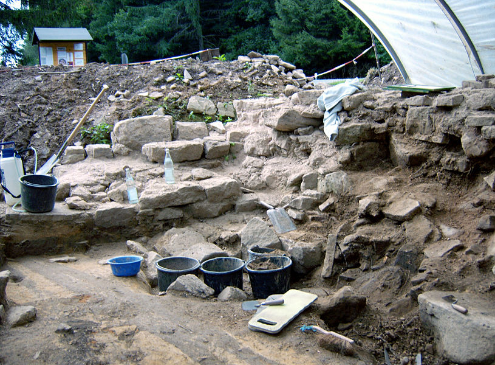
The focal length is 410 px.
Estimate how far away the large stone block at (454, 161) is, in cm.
433.2
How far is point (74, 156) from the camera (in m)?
6.492
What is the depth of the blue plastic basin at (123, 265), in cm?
433.6
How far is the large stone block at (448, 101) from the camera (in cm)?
431.2
